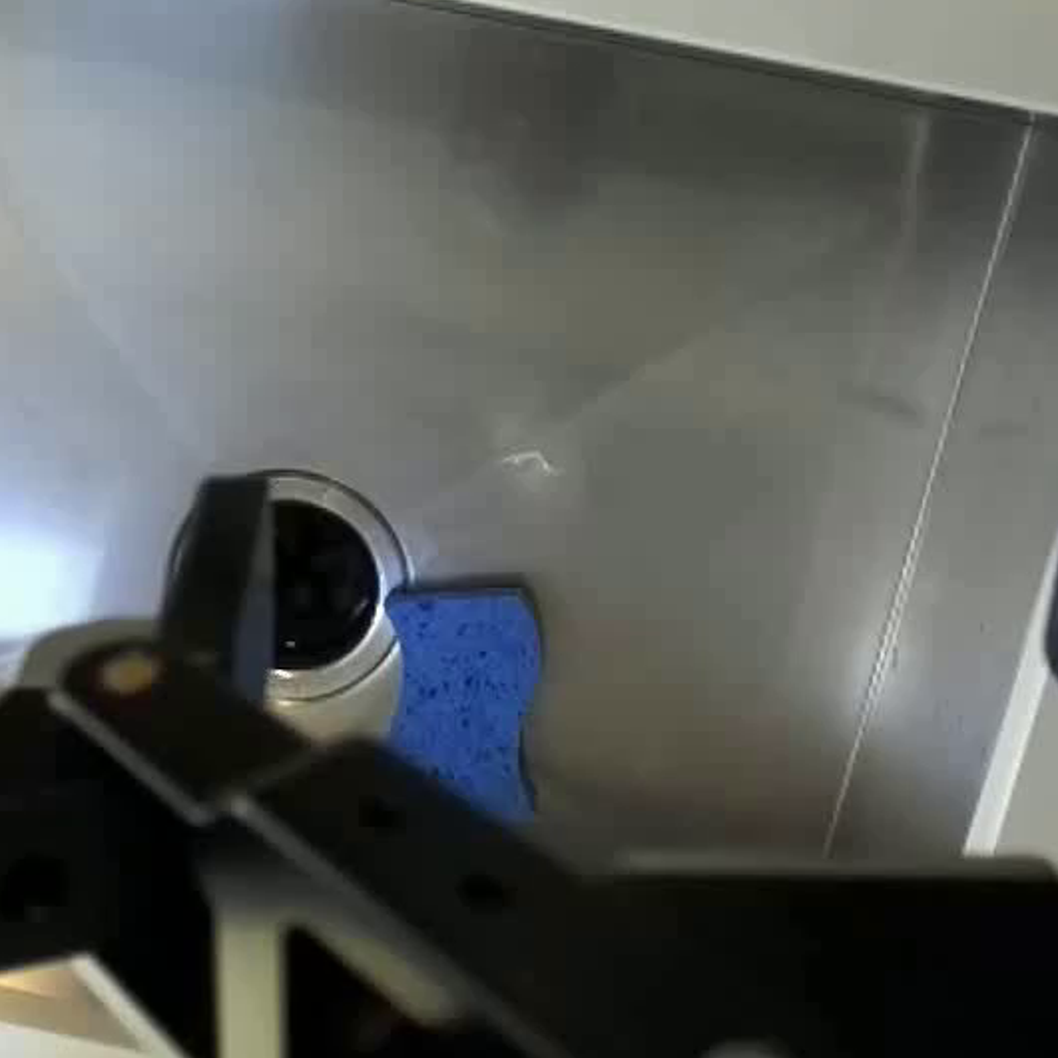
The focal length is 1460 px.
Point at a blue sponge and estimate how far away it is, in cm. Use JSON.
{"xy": [467, 632], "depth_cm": 69.2}
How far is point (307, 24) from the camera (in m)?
0.658
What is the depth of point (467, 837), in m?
0.090
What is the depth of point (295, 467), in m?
0.703
